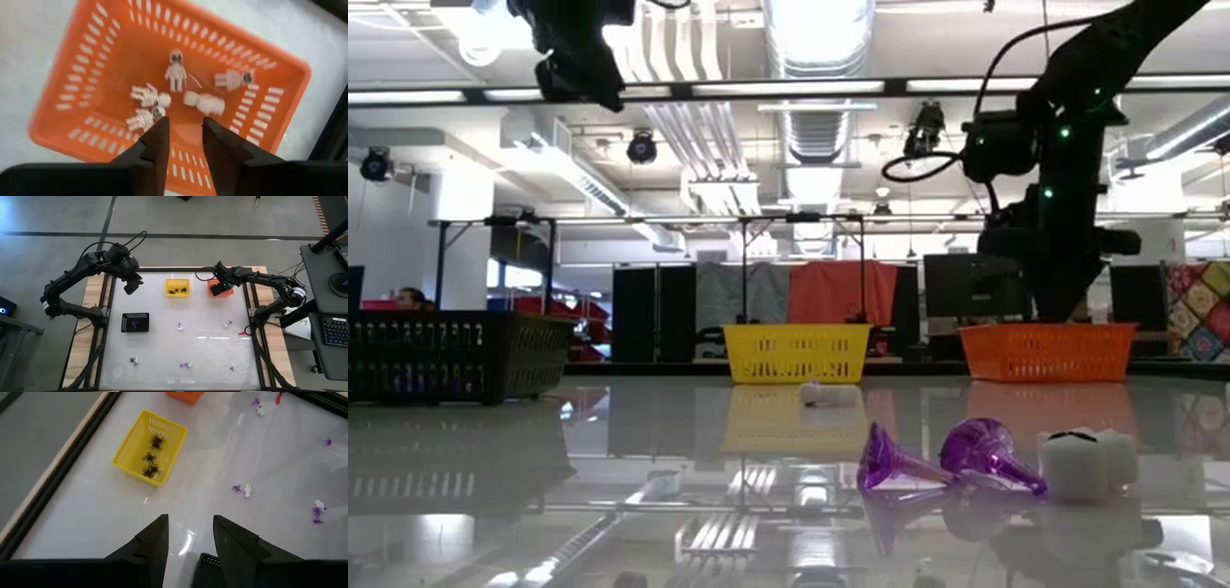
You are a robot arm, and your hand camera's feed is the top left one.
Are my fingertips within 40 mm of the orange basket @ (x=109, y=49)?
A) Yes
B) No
B)
